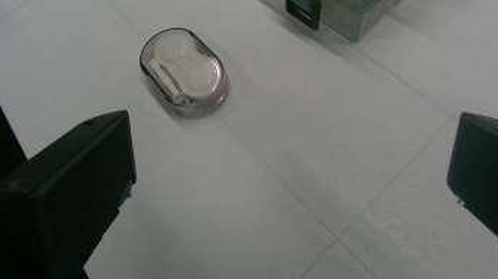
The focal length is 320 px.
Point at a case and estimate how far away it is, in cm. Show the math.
Position in the image: (182, 72)
Edge pixels: (158, 90), (213, 53)
Size in the image = √((213 − 158)² + (90 − 53)²) = 66 px
Actual size ≈ 4.0 cm
Depth = focal length × actual size ÷ size in the image = 320 × 4.0 ÷ 66 = 19.4 cm
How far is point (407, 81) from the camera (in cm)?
18.8
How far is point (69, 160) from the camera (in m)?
0.063
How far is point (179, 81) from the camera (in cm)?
19.2
